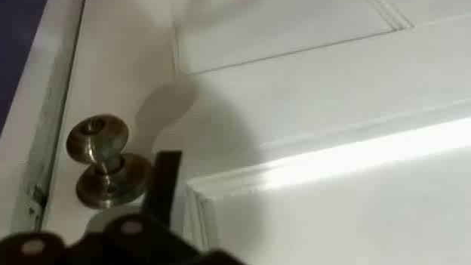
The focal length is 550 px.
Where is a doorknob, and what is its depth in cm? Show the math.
Pixel: (111, 186)
Endpoints: (98, 114), (119, 204)
Size in pixels = sqrt((119 - 98)^2 + (204 - 114)^2) = 92 px
Actual size: about 7.7 cm
Depth = focal length * actual size / size in pixels = 550 * 7.7 / 92 = 46.0 cm
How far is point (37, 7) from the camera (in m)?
0.881
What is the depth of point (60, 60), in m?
0.680
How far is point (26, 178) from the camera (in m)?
0.485
